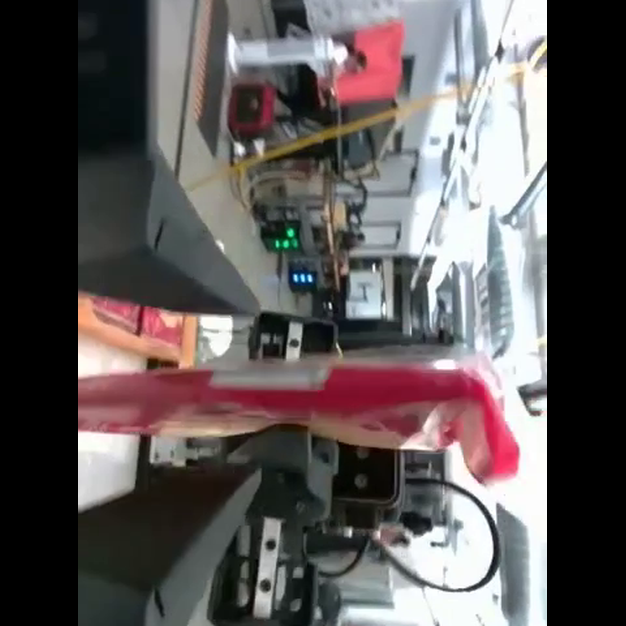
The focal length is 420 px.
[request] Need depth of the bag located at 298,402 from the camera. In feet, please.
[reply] 0.3
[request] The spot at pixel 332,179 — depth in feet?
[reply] 15.2
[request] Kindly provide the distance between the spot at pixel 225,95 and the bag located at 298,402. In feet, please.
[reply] 13.9
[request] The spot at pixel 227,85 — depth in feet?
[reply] 12.5
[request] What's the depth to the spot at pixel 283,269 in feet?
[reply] 19.5
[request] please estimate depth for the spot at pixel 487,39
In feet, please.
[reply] 18.0
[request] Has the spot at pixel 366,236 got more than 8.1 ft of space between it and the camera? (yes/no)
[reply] Yes.
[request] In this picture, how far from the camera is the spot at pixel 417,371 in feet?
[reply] 0.3
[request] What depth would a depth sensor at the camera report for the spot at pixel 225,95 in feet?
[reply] 12.5
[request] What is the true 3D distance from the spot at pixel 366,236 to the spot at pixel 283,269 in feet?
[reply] 4.0
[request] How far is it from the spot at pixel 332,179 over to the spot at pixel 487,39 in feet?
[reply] 9.4
